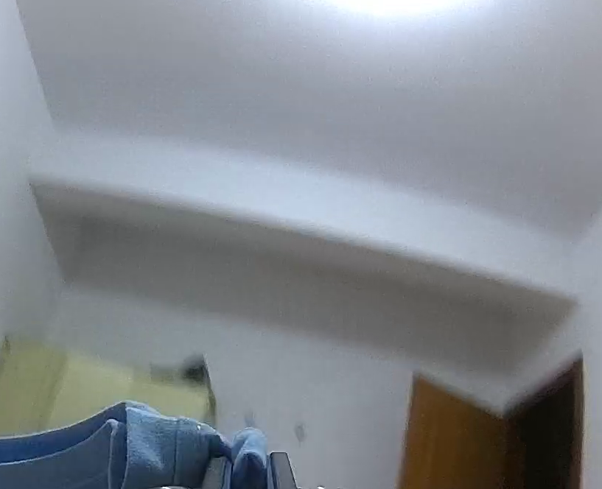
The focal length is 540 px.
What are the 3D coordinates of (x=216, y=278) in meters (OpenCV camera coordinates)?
(-0.487, 0.194, 3.141)

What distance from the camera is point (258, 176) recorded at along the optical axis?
8.360ft

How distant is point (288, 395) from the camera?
284.8cm

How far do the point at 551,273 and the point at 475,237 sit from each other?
1.385ft

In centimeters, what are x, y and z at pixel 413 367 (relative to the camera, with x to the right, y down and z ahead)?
(63.6, 66.9, 297.4)

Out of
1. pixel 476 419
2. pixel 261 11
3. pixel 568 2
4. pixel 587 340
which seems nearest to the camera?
pixel 568 2

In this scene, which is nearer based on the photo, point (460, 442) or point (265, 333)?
point (460, 442)

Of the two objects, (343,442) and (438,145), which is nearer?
(438,145)

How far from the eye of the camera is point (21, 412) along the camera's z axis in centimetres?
221.0

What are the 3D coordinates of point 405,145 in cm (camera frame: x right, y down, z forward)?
(45.5, -43.7, 234.5)

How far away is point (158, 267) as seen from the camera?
3.152 meters

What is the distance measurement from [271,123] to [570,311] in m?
1.676

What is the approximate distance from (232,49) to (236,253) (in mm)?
1396

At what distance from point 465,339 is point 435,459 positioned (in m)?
0.861

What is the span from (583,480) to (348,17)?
2.021 meters

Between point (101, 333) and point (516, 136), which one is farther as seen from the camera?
point (101, 333)

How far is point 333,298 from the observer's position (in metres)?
3.134

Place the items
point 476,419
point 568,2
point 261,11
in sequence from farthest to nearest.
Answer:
point 476,419
point 261,11
point 568,2

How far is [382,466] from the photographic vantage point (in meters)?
2.657

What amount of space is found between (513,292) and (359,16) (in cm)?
146.2

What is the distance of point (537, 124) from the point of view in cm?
207.5

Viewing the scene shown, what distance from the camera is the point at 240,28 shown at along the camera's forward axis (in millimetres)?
1991

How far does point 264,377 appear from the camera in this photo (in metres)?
2.885
